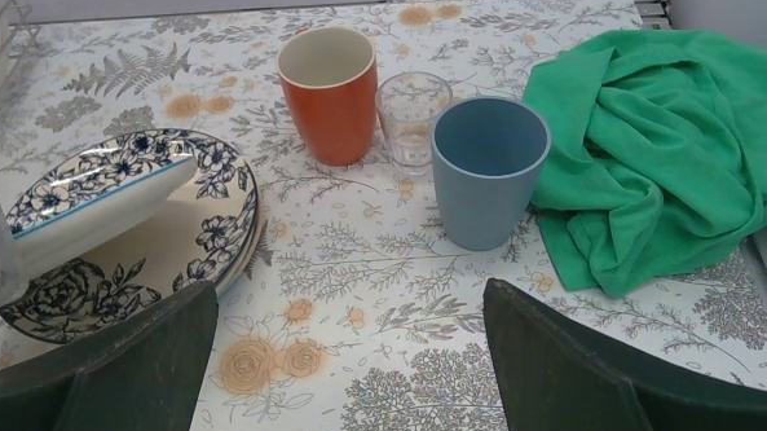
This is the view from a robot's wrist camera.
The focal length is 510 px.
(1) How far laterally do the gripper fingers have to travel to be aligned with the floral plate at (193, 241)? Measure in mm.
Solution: I'd say 128 millimeters left.
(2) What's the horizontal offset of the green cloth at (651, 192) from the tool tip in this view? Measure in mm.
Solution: That's 194 millimeters right.
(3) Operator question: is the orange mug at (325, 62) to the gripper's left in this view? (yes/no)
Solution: yes
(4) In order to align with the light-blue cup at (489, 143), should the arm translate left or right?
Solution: The answer is right.
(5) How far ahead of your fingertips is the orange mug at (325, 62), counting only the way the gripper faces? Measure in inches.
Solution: The orange mug at (325, 62) is 12 inches ahead.
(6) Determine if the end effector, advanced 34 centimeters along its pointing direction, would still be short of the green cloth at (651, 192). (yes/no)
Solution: no
